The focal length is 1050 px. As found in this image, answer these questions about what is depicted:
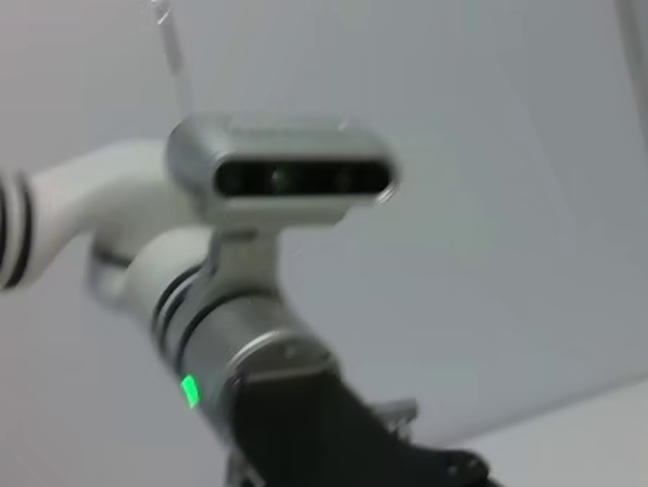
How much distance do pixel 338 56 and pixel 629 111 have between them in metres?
0.273

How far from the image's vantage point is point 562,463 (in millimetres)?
776

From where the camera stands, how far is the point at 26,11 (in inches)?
33.14

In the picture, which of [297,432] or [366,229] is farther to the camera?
[366,229]

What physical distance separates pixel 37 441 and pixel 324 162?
0.532 metres

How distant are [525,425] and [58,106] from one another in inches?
18.22

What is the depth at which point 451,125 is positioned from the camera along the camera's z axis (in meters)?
0.904

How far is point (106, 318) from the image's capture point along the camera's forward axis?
861 millimetres

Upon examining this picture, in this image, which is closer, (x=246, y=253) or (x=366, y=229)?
(x=246, y=253)

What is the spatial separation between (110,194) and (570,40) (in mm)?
558

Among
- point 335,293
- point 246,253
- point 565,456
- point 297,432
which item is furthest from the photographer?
point 335,293

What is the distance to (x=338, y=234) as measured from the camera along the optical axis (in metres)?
0.893

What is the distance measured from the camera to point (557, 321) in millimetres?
927

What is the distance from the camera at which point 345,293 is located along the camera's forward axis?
0.895 meters

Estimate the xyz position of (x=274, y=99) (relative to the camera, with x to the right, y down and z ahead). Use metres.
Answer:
(-0.041, -0.120, 0.879)

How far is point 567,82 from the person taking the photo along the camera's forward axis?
92.1cm

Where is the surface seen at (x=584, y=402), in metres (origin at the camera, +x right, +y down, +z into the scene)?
(0.228, 0.140, 0.910)

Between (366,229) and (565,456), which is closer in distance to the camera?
(565,456)

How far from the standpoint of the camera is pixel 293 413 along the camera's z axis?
15.32 inches

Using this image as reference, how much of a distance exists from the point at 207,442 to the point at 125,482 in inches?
2.69

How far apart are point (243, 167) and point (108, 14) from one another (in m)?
0.504

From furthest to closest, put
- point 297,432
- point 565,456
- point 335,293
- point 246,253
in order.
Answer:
point 335,293, point 565,456, point 246,253, point 297,432

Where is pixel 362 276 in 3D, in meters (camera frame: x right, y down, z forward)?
(0.033, 0.028, 0.897)
